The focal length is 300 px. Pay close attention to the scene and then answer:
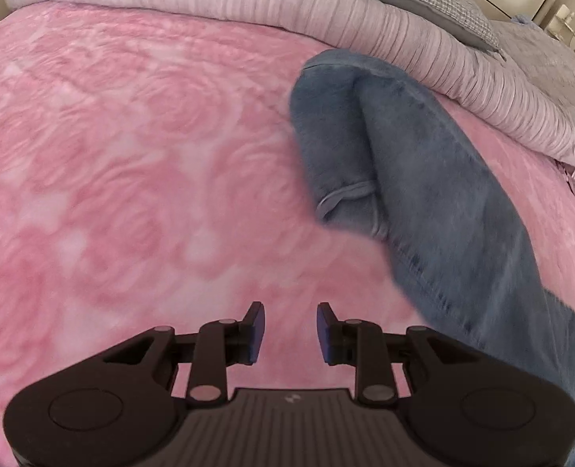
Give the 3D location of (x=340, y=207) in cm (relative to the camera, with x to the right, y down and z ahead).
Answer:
(4.4, -2.2, 24.5)

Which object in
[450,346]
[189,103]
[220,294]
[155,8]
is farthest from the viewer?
[155,8]

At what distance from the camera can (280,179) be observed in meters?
0.251

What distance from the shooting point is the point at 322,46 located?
388 millimetres

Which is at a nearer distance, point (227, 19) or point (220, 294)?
point (220, 294)

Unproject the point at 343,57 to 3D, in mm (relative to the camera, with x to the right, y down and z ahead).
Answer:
(55, -177, 255)

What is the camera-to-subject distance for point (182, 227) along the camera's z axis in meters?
0.209

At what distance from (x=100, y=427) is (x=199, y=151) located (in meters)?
0.235

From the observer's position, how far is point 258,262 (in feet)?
0.692

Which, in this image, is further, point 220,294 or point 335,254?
point 335,254

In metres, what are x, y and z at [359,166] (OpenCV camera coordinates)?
(0.065, -0.061, 0.259)

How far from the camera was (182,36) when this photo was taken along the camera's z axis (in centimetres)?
33.5

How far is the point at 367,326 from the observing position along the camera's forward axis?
0.099 meters

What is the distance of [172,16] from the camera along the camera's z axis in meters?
0.359

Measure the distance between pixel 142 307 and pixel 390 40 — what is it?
455 millimetres

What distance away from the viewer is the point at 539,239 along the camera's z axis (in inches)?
12.88

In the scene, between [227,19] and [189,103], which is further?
[227,19]

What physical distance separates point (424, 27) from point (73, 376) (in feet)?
1.752

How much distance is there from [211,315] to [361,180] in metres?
0.168

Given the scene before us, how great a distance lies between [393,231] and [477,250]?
0.087 metres

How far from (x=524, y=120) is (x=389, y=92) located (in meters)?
0.372

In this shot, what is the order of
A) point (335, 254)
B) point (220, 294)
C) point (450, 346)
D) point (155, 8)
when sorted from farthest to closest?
point (155, 8), point (335, 254), point (220, 294), point (450, 346)

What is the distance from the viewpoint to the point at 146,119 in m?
0.250
